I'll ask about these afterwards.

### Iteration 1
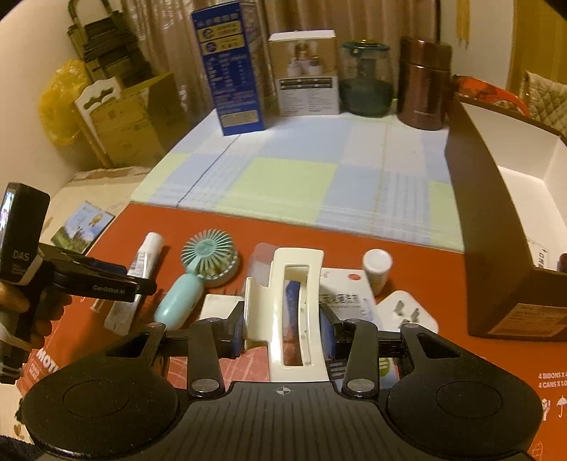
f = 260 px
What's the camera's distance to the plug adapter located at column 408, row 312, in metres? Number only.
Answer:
0.212
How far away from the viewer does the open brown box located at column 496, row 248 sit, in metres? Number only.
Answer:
0.181

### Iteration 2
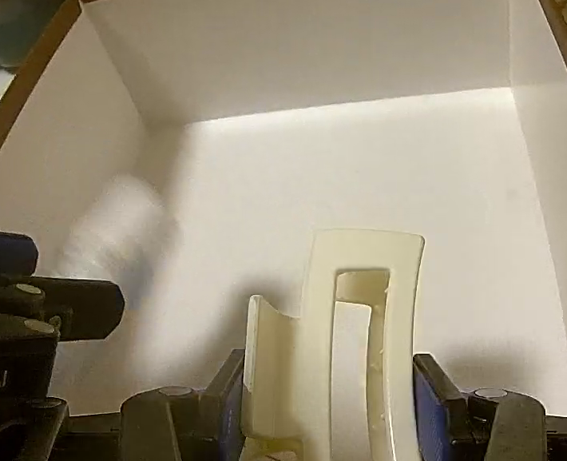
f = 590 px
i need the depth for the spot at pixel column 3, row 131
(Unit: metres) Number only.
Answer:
0.256
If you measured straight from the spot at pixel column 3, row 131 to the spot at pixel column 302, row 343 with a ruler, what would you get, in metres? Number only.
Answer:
0.197
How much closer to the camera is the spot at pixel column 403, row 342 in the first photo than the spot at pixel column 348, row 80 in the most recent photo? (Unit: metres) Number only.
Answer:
0.270

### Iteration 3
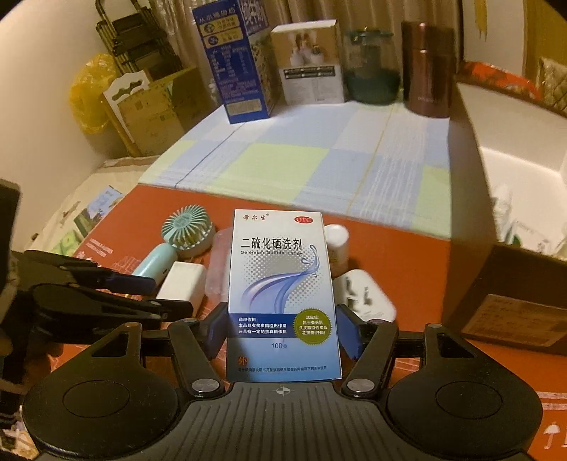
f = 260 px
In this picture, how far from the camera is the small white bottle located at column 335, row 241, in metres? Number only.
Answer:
0.222
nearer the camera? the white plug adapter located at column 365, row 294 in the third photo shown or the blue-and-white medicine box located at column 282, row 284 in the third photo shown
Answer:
blue-and-white medicine box
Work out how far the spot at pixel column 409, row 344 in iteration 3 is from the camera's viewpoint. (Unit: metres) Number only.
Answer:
0.083
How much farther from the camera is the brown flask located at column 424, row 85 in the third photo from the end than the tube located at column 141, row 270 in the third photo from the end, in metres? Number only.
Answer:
0.092
